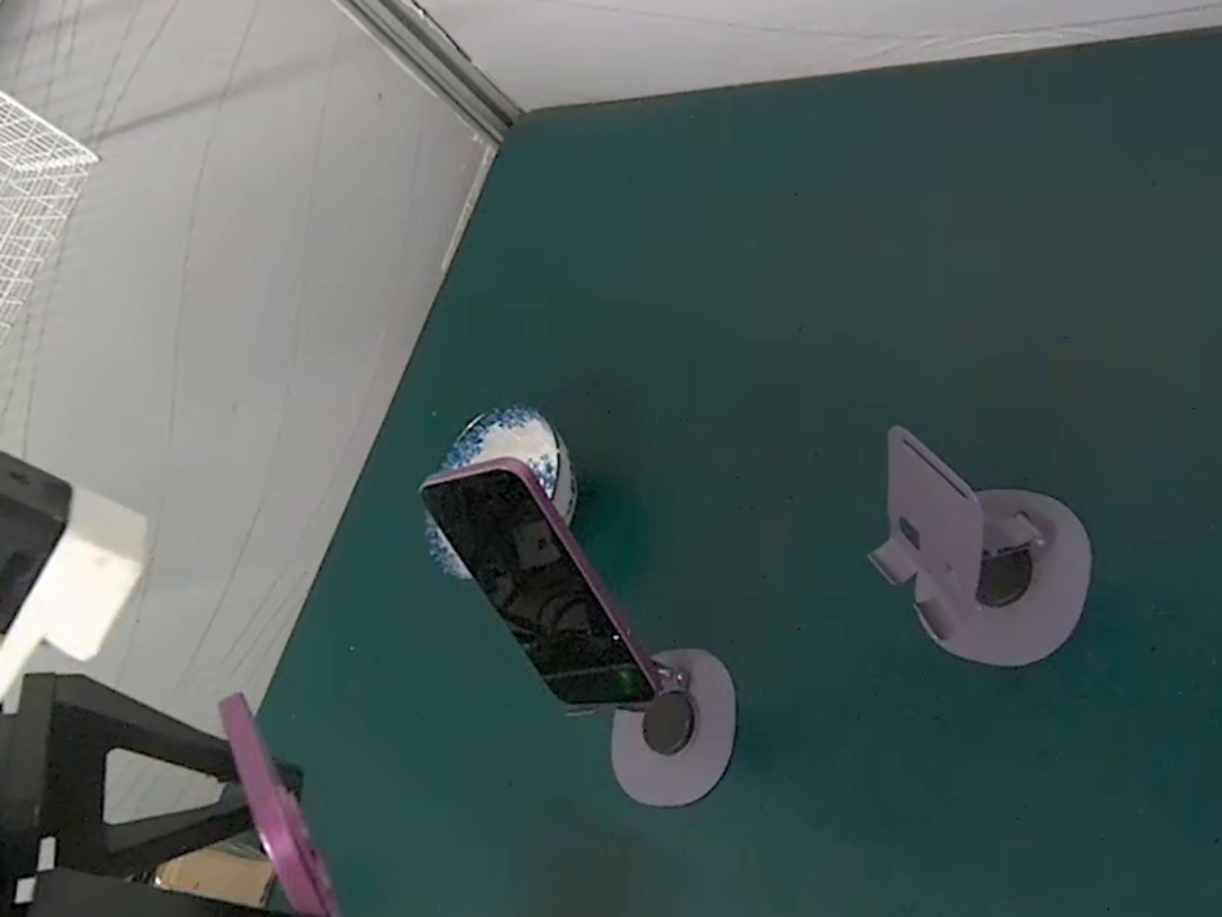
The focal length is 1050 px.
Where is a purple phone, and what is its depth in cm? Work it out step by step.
Location: (491, 511)
Opposite edges: (464, 469), (618, 705)
Apparent size = sqrt((618 - 464)^2 + (705 - 469)^2) = 282 px
Physical size: about 14.6 cm
Distance from the camera = focal length * physical size / apparent size = 1050 * 14.6 / 282 = 54.4 cm
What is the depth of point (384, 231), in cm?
90.7
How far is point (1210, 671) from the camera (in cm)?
45.2
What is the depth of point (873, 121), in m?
0.70
